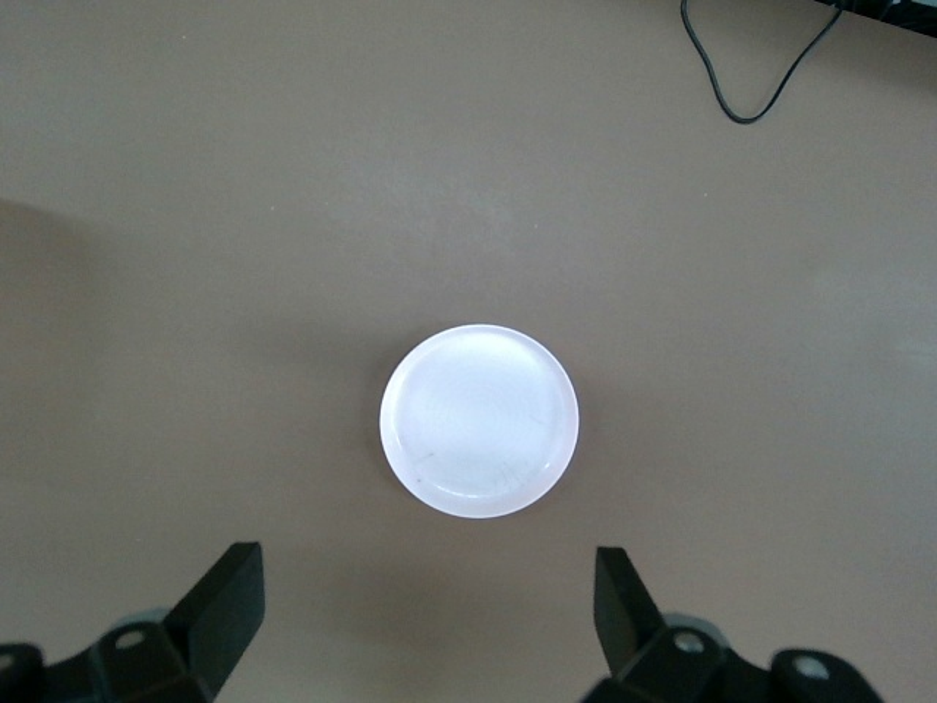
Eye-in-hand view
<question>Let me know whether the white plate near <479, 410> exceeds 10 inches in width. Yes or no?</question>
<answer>No.</answer>
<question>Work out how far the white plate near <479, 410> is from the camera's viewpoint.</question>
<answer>54.0 centimeters.</answer>
